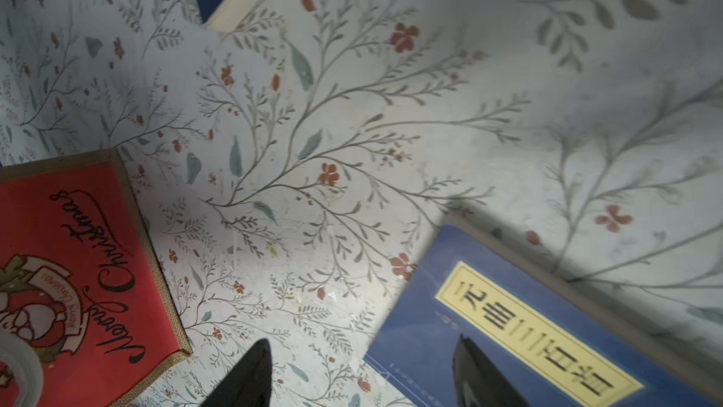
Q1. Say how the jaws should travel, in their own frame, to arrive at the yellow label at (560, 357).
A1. 101 mm right; 51 mm down; 38 mm forward.

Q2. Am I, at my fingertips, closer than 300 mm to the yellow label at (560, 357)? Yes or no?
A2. Yes.

